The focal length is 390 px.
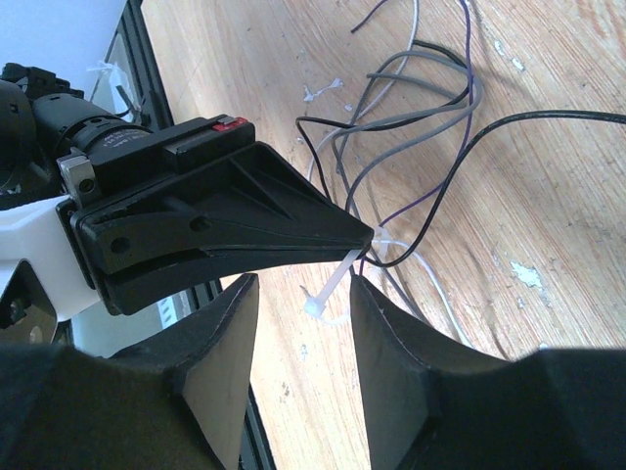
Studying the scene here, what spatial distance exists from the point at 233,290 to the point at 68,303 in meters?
0.107

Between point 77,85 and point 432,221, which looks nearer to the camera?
point 432,221

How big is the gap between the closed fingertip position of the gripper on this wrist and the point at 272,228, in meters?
0.037

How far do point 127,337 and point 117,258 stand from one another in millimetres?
451

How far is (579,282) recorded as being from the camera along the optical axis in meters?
0.171

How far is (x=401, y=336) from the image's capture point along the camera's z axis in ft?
0.280

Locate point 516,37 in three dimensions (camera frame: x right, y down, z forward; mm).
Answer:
(103, -102, 193)

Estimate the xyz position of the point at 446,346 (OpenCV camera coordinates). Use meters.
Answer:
(0.027, 0.022, 0.079)

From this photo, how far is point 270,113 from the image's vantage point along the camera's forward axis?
335mm

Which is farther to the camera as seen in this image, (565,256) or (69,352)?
(565,256)

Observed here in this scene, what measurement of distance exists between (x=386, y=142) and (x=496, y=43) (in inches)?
3.14

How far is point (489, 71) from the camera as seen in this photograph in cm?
20.3

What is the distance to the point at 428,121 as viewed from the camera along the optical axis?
227 millimetres

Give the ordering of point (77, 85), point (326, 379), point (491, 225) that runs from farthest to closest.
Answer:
point (77, 85)
point (326, 379)
point (491, 225)

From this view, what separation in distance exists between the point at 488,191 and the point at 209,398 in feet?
0.571

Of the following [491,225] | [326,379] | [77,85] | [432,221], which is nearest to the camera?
[491,225]

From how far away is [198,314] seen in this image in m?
0.100

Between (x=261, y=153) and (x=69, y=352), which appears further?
(x=261, y=153)

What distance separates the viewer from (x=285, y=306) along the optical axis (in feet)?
1.026

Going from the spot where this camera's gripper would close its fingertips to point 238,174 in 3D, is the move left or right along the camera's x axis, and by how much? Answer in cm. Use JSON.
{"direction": "left", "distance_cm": 3.3}

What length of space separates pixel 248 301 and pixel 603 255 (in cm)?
15.3

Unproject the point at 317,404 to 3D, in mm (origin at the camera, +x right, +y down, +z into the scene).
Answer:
(2, 124, 283)

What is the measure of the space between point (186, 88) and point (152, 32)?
0.523ft

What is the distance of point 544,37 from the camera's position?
0.606 feet

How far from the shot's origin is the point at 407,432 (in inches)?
2.42

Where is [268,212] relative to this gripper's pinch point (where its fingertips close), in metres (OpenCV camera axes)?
(-0.017, -0.030, 0.038)

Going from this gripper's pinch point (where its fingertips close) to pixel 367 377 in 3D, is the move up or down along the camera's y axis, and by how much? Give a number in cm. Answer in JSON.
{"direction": "down", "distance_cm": 2.2}
